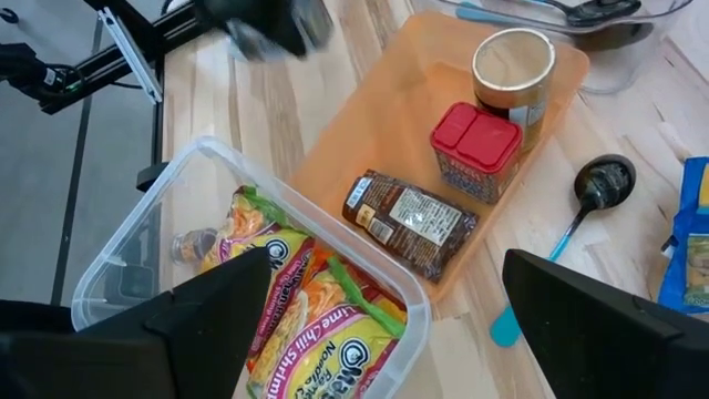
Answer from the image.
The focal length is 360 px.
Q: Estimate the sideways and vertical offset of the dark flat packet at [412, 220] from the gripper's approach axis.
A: Right 4.8 centimeters, down 9.1 centimeters.
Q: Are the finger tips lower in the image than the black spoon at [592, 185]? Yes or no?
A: Yes.
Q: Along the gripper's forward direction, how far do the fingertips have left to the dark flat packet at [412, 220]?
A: Approx. 23.8 centimeters.
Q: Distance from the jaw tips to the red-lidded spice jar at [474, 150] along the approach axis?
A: Approx. 18.8 centimeters.
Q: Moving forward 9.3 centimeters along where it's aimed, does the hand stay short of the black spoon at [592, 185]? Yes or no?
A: Yes.
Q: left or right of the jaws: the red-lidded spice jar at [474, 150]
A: Right.
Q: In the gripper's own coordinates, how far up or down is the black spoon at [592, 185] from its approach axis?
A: Down 4.3 centimeters.
